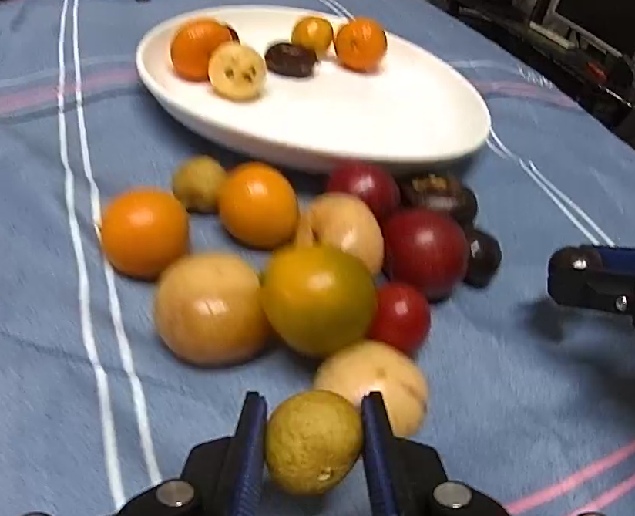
measured depth of pixel 407,459 - 9 centimetres
pixel 543,225 ↔ pixel 115,192 distance - 26 centimetres
camera range to pixel 211,502 - 7 centimetres
more distant of pixel 616,254 / pixel 543,225 - pixel 543,225
distance from camera to pixel 115,192 - 22 centimetres
depth reading for pixel 282,385 - 17 centimetres
pixel 616,254 → pixel 211,502 length - 21 centimetres
